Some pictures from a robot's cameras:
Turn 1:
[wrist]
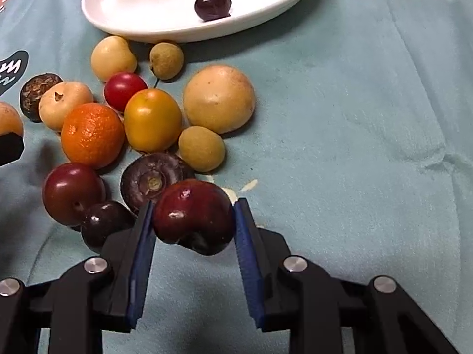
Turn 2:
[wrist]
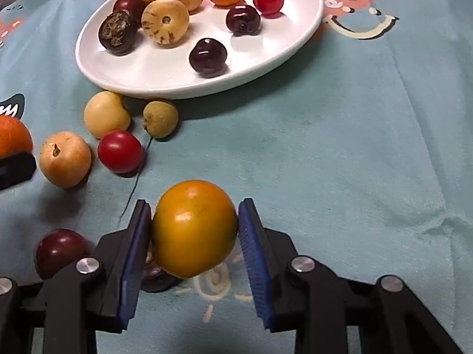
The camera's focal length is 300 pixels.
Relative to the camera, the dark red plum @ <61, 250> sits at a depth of 0.159 meters.
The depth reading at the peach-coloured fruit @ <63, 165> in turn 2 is 0.208 meters.
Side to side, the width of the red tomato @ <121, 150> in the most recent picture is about 0.035 meters.
